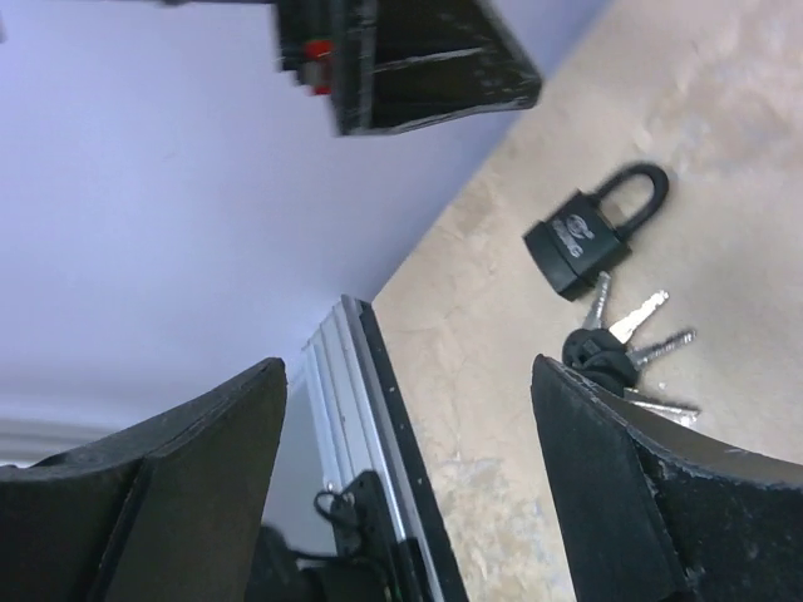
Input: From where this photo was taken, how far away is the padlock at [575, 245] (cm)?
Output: Estimated at 29.6 centimetres.
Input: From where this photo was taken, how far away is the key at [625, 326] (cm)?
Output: Estimated at 28.4 centimetres.
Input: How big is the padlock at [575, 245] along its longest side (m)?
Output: Roughly 0.089 metres at its longest.
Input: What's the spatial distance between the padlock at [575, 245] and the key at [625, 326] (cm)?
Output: About 5.6 centimetres, straight-line.
